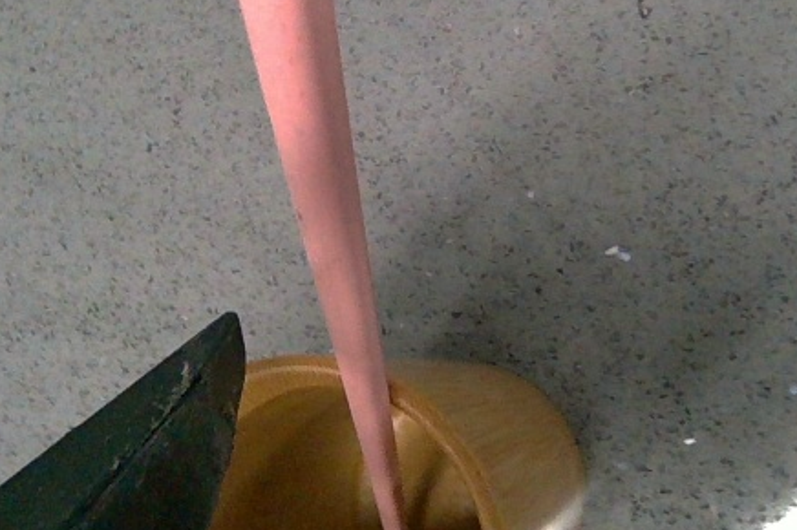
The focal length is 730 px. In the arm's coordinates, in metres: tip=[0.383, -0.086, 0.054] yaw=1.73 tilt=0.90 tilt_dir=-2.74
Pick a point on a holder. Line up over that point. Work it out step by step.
Holder: at (485, 472)
Spot straight below the gripper: (619, 387)
Error right in the image ~ -0.013 m
Error up in the image ~ -0.020 m
Image right, in the arm's axes = (cos(yaw), sin(yaw)) = (cos(1.73), sin(1.73)) = (-0.159, 0.987)
Image up, in the arm's axes = (-sin(yaw), cos(yaw)) = (-0.987, -0.159)
Move = error right * image right + error up * image up = -0.013 * (-0.159, 0.987) + (-0.020) * (-0.987, -0.159) = (0.022, -0.010) m
Target = tip + move = (0.383, -0.086) + (0.022, -0.010) = (0.405, -0.096) m
Length of the move = sqrt(0.022**2 + (-0.010)**2) = 0.024 m
Lined up before moving (within 0.02 m)? 0.024 >= 0.02, so no
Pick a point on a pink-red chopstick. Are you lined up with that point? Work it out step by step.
Pink-red chopstick: at (315, 167)
Spot straight below the gripper: (619, 387)
Error right in the image ~ -0.013 m
Error up in the image ~ 0.012 m
Image right, in the arm's axes = (cos(yaw), sin(yaw)) = (cos(1.73), sin(1.73)) = (-0.159, 0.987)
Image up, in the arm's axes = (-sin(yaw), cos(yaw)) = (-0.987, -0.159)
Move = error right * image right + error up * image up = -0.013 * (-0.159, 0.987) + 0.012 * (-0.987, -0.159) = (-0.010, -0.015) m
Target = tip + move = (0.383, -0.086) + (-0.010, -0.015) = (0.373, -0.101) m
Length of the move = sqrt((-0.010)**2 + (-0.015)**2) = 0.018 m
Lined up (within 0.02 m)? 0.018 < 0.02, so yes
